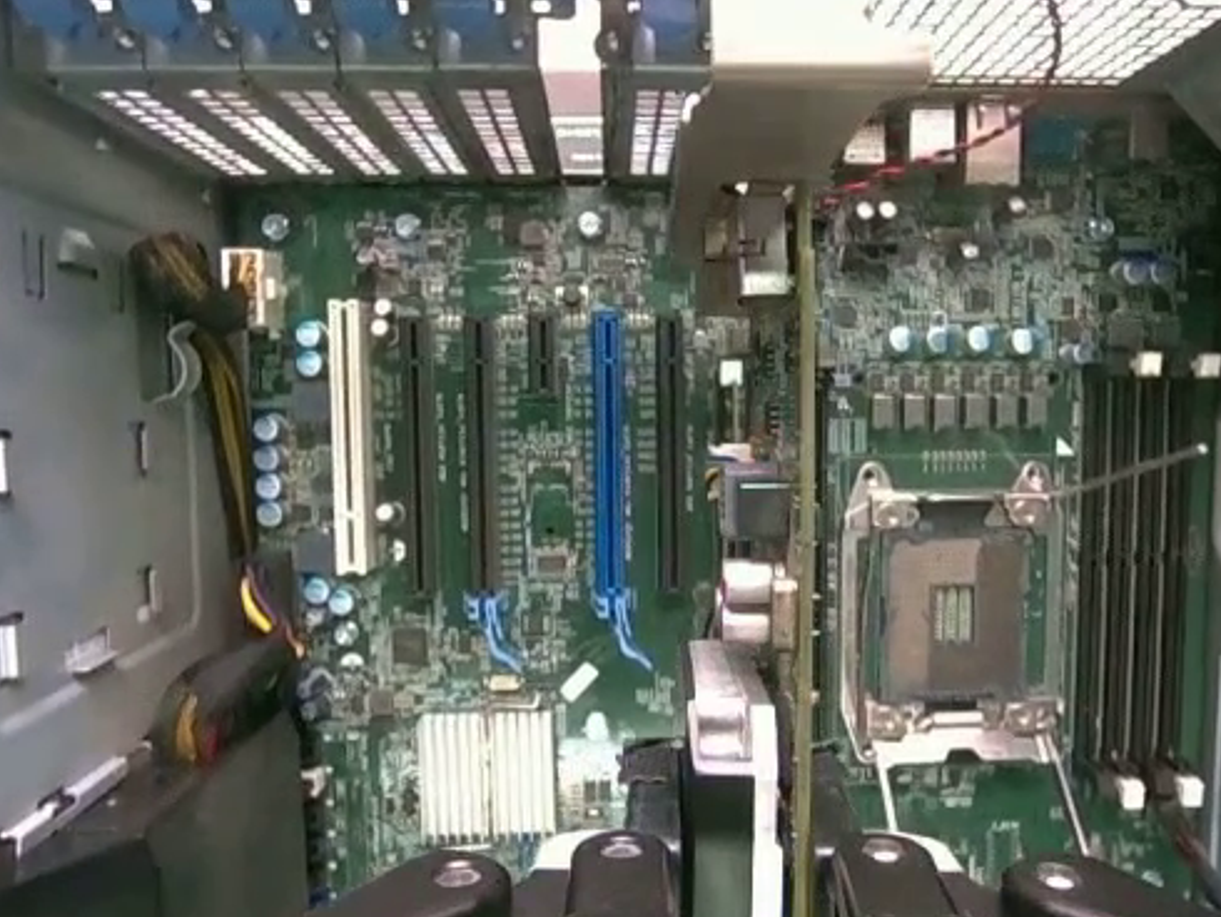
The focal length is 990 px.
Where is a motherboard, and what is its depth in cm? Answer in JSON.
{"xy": [522, 424], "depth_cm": 32.1}
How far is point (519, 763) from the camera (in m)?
0.32
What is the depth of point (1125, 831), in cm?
34.1
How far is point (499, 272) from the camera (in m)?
0.32
